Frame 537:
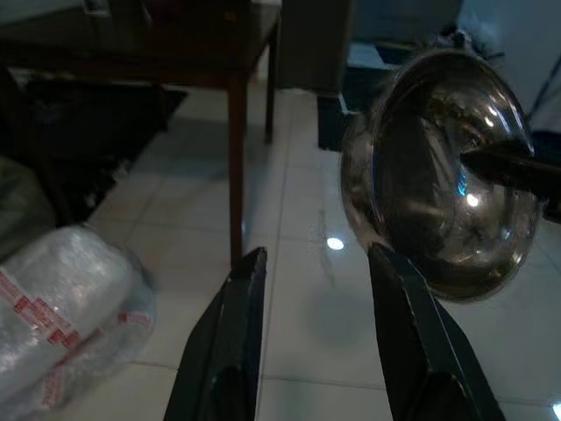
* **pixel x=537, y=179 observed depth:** 0.257 m.
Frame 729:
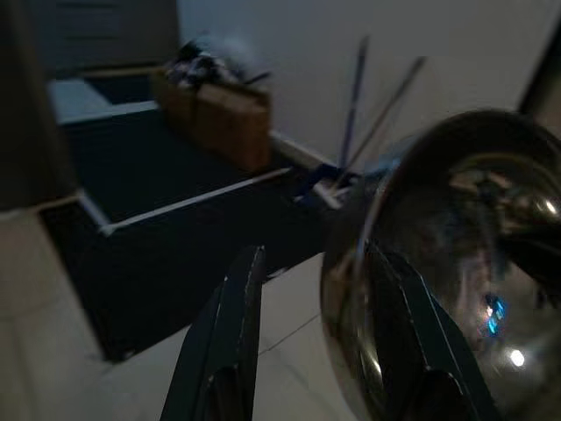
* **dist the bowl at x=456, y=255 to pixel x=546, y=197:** 0.058 m.
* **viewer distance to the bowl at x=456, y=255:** 0.183 m.
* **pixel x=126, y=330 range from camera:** 0.964 m.
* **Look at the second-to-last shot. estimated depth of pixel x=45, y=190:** 1.000 m.
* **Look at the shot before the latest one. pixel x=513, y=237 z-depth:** 0.273 m.
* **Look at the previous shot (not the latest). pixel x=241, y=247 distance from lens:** 1.073 m.
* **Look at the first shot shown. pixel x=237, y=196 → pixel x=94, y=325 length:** 0.455 m.
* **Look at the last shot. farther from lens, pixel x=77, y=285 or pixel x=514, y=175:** Pixel x=77, y=285.
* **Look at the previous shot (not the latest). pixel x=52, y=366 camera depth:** 0.745 m.
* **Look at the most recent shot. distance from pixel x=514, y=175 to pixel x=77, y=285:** 1.174 m.
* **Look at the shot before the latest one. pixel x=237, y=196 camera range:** 0.973 m.
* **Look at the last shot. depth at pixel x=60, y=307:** 1.000 m.
